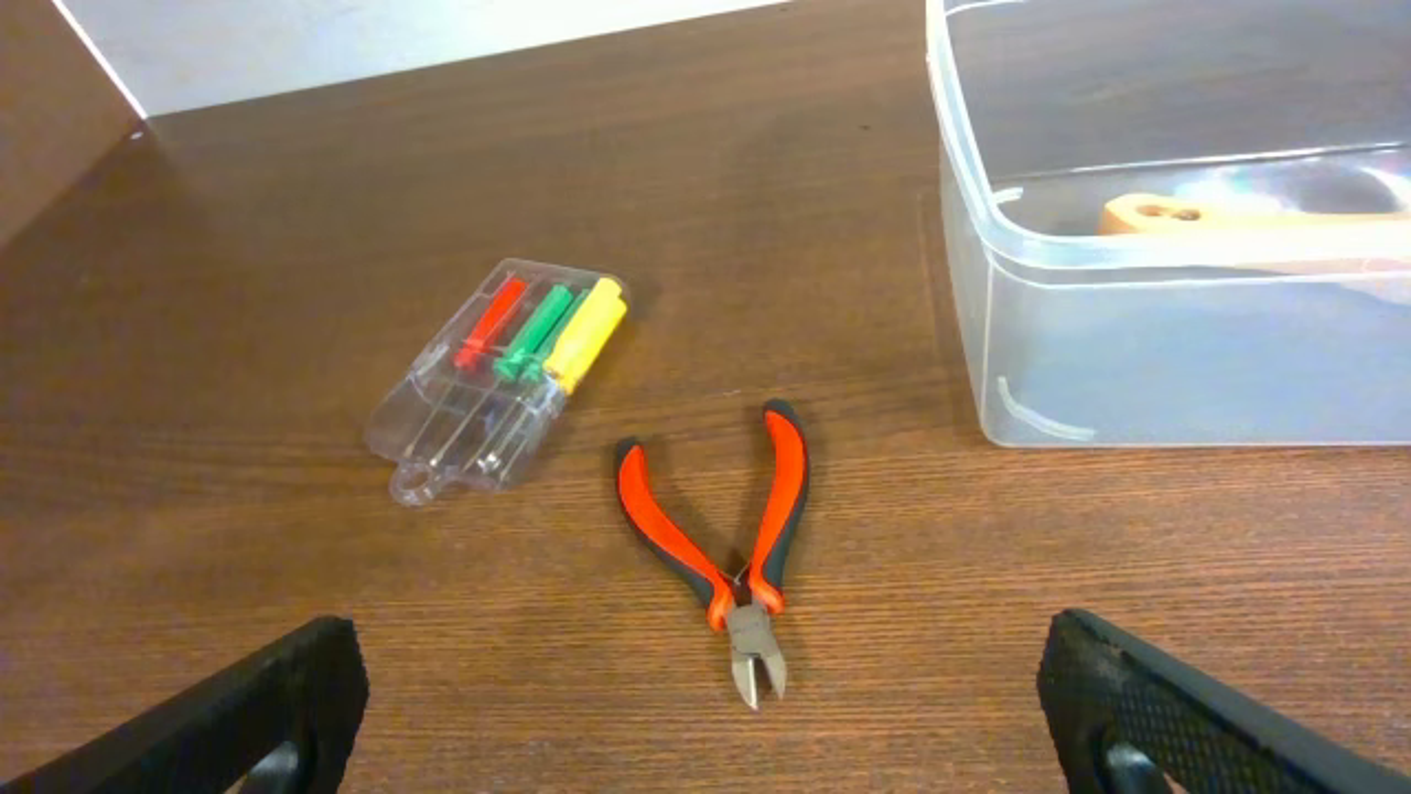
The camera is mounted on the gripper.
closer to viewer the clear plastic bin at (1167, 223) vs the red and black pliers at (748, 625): red and black pliers
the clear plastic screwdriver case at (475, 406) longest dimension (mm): 129
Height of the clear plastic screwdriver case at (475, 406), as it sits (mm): 18
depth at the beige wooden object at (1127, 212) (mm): 289
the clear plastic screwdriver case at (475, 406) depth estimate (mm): 304
